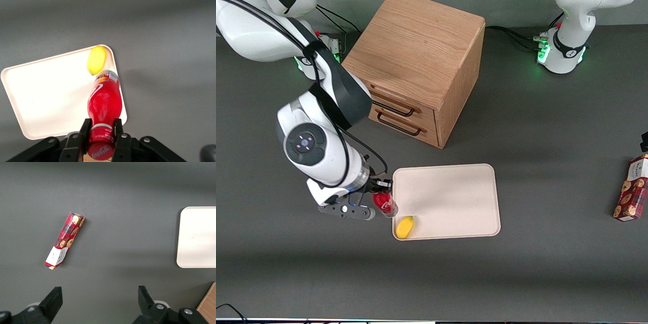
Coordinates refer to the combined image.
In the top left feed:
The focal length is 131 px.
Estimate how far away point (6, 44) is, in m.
0.42
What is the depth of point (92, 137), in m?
0.12
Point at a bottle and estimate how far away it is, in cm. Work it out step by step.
Location: (104, 103)
Edges: (88, 114), (120, 114)
Size in pixels = 120 - 88 = 32 px
Actual size ~ 3.9 cm
Distance = focal length * actual size / size in pixels = 131 * 3.9 / 32 = 16.0 cm
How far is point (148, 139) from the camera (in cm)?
10.1
